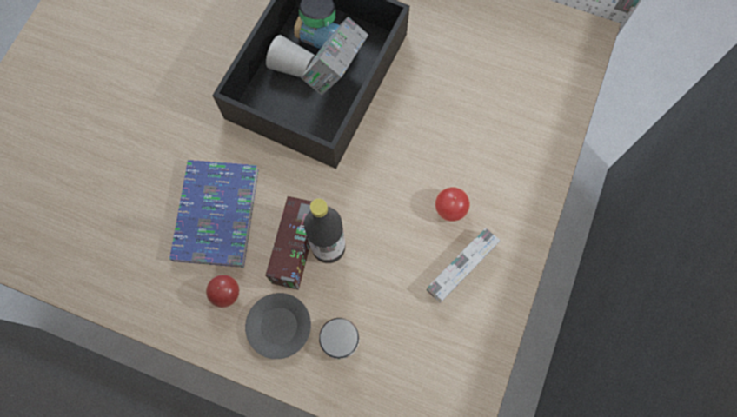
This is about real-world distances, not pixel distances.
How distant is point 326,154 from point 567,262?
119.3cm

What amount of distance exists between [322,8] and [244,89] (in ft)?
0.87

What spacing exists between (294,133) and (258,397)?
3.571 feet

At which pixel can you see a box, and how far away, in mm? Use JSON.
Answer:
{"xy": [289, 246], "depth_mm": 1293}

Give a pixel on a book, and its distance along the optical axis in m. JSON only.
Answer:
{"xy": [215, 214], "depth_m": 1.387}

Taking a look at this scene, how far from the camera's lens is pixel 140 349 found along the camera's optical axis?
6.941ft

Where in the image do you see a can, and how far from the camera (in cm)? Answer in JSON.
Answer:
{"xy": [339, 338], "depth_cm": 129.7}

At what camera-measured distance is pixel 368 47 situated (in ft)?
5.06

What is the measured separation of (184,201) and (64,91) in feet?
1.43

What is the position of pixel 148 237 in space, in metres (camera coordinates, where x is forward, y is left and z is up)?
(1.397, 0.496, -0.066)

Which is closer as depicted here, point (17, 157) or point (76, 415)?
point (76, 415)

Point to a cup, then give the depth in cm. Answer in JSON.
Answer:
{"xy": [288, 57], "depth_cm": 145.0}

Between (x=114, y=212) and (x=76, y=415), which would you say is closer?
(x=76, y=415)

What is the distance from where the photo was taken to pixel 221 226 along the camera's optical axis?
137.8cm

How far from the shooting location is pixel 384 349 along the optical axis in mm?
1324

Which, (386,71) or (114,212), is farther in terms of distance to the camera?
(386,71)

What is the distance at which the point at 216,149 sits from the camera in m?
1.46

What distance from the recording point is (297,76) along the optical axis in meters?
1.48

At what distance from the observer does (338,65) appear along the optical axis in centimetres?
133.6

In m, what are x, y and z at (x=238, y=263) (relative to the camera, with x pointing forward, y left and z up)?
(1.353, 0.283, -0.120)

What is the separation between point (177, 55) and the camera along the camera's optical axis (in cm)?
153.8
